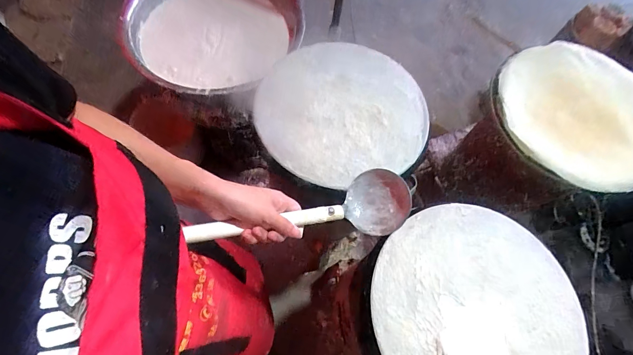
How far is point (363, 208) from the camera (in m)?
0.411
